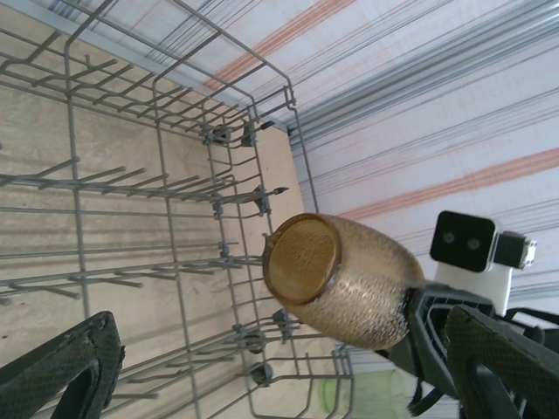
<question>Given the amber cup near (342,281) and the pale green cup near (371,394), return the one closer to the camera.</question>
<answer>amber cup</answer>
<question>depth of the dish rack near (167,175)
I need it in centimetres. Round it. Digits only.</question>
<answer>47</answer>
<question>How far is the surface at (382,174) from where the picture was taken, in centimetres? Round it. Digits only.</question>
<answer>77</answer>
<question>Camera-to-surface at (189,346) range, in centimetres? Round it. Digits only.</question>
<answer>41</answer>
